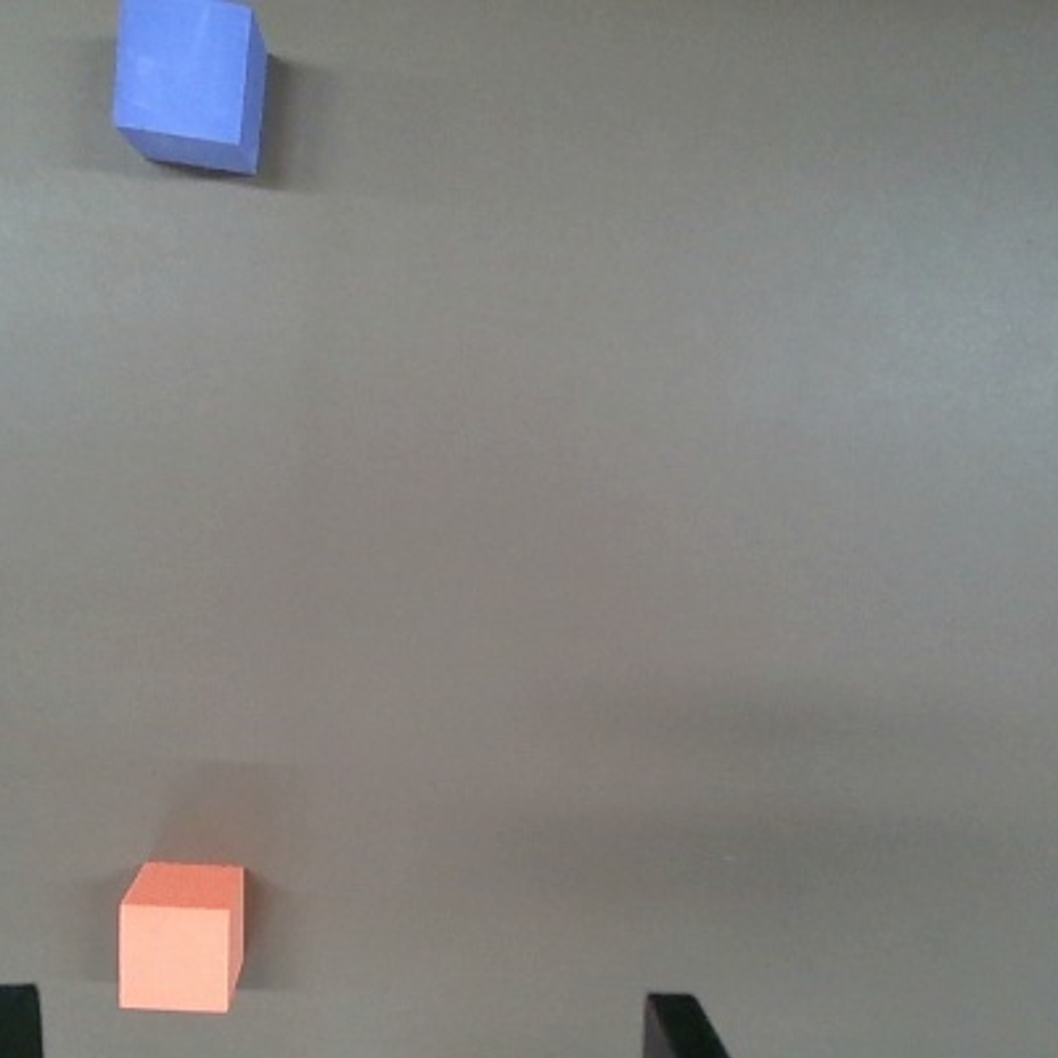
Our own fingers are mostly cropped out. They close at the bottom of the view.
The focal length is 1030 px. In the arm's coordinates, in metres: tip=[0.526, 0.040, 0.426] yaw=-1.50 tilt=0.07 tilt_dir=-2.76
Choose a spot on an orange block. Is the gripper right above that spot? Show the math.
Orange block: pixel (181, 911)
Spot straight below the gripper: (376, 606)
Error right in the picture ≈ -0.109 m
Error up in the picture ≈ -0.160 m
Picture right, in the arm's axes = (cos(yaw), sin(yaw)) = (cos(-1.50), sin(-1.50)) = (0.071, -0.997)
Picture up, in the arm's axes = (-sin(yaw), cos(yaw)) = (0.997, 0.071)
Move = error right × picture right + error up × picture up = -0.109 × (0.071, -0.997) + (-0.160) × (0.997, 0.071) = (-0.167, 0.097) m
New position = tip + move = (0.526, 0.040) + (-0.167, 0.097) = (0.359, 0.137) m
Length of the move = √((-0.167)² + 0.097²) = 0.193 m
Lined up (within 0.02 m)? 0.193 ≥ 0.02, so no
